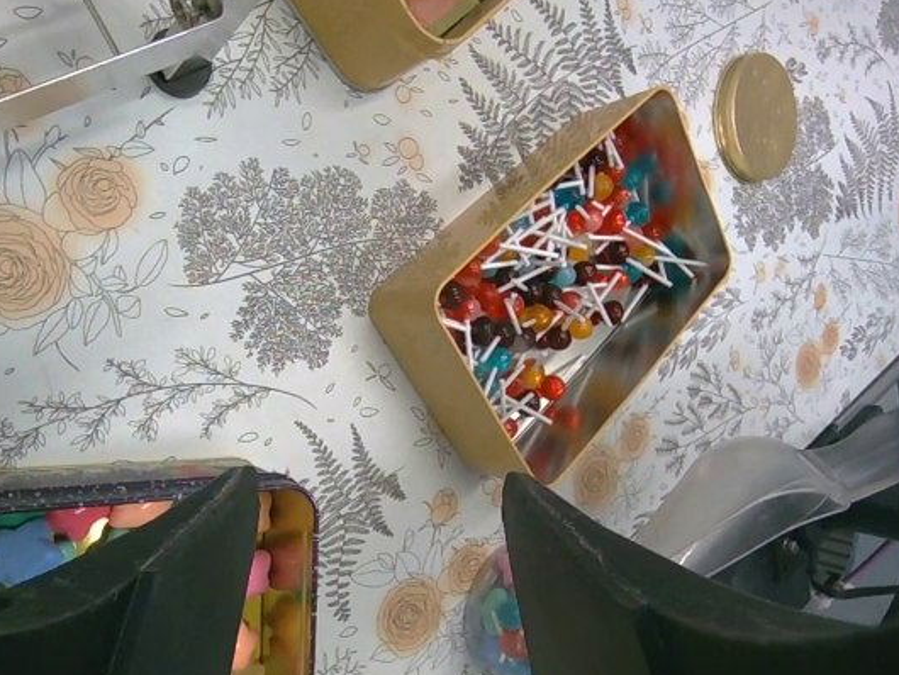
What's the distance between the gripper's fingertips and the gold tin at (755,97)?
A: 17.6 in
B: 9.3 in
C: 4.9 in
D: 33.2 in
A
